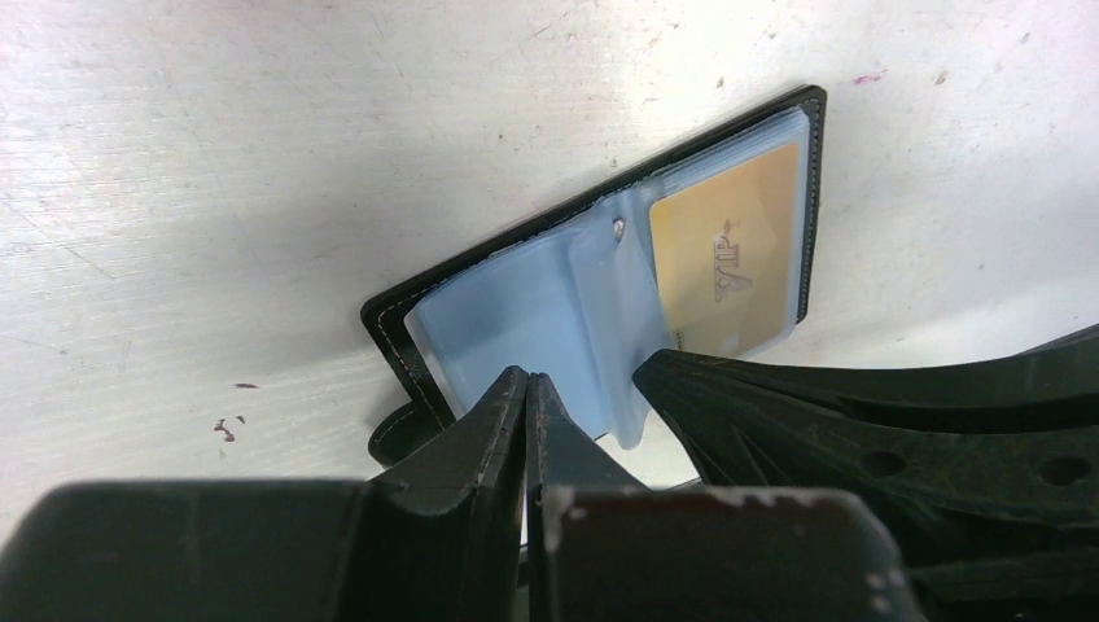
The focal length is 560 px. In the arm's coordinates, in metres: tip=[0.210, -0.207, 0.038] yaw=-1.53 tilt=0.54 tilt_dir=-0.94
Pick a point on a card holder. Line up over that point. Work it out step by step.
Card holder: at (543, 303)
Going straight down, the gripper lands at: (495, 335)
Gap right in the picture ≈ 0.016 m
Gap up in the picture ≈ 0.006 m
Picture right, in the arm's axes = (cos(yaw), sin(yaw)) = (cos(-1.53), sin(-1.53)) = (0.041, -0.999)
Picture up, in the arm's axes = (-sin(yaw), cos(yaw)) = (0.999, 0.041)
Move = gap right · picture right + gap up · picture up = 0.016 · (0.041, -0.999) + 0.006 · (0.999, 0.041) = (0.007, -0.016) m
Target = tip + move = (0.210, -0.207) + (0.007, -0.016) = (0.217, -0.223) m
Distance to move = √(0.007² + (-0.016)²) = 0.017 m
Already lined up (within 0.02 m)? 0.017 < 0.02, so yes
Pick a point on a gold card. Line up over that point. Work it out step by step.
Gold card: at (722, 223)
Going straight down, the gripper lands at: (495, 335)
Gap right in the picture ≈ 0.078 m
Gap up in the picture ≈ 0.023 m
Picture right, in the arm's axes = (cos(yaw), sin(yaw)) = (cos(-1.53), sin(-1.53)) = (0.041, -0.999)
Picture up, in the arm's axes = (-sin(yaw), cos(yaw)) = (0.999, 0.041)
Move = gap right · picture right + gap up · picture up = 0.078 · (0.041, -0.999) + 0.023 · (0.999, 0.041) = (0.026, -0.077) m
Target = tip + move = (0.210, -0.207) + (0.026, -0.077) = (0.236, -0.284) m
Distance to move = √(0.026² + (-0.077)²) = 0.081 m
Already lined up (within 0.02 m)? 0.081 ≥ 0.02, so no
